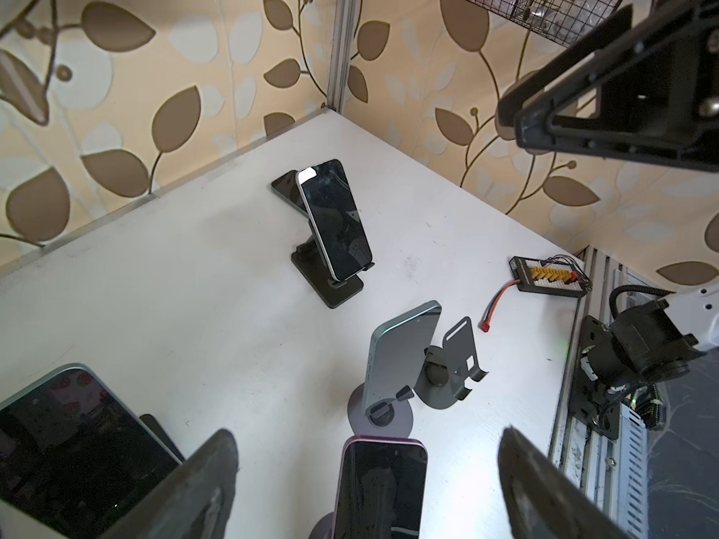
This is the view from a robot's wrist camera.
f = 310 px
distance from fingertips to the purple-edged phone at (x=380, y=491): 0.183 metres
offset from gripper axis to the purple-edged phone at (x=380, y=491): right by 0.008 metres and down by 0.166 metres
